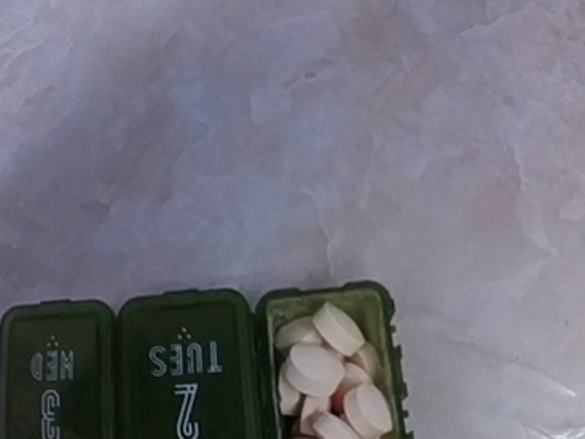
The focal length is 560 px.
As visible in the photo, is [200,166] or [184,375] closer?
[184,375]

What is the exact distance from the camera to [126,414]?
10.5cm

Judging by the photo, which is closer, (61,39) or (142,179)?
(142,179)

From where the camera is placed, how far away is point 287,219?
14.8cm

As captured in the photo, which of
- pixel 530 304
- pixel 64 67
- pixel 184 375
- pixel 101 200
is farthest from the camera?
pixel 64 67

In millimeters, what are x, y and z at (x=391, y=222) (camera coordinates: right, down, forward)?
(26, 1, 146)

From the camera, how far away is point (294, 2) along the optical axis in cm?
18.4

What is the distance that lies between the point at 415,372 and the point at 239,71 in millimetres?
104

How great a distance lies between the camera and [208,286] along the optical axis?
0.465 ft

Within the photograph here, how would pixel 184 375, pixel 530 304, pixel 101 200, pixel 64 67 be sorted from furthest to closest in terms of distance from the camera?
pixel 64 67
pixel 101 200
pixel 530 304
pixel 184 375

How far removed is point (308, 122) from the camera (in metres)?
0.162

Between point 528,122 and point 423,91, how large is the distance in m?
0.033

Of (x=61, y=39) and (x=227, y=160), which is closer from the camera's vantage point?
(x=227, y=160)

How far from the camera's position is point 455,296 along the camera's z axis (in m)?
0.136

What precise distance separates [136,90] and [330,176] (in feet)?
0.228

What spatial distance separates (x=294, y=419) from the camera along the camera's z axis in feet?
0.361

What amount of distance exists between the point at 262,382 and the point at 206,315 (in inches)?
0.70

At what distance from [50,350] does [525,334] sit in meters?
0.112

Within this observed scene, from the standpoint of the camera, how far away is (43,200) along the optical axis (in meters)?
0.157

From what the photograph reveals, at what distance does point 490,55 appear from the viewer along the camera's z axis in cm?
17.0

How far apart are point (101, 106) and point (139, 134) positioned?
0.019 m

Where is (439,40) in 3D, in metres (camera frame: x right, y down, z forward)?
(0.047, -0.059, 0.173)

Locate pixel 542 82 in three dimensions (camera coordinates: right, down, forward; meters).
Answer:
(0.079, -0.045, 0.164)
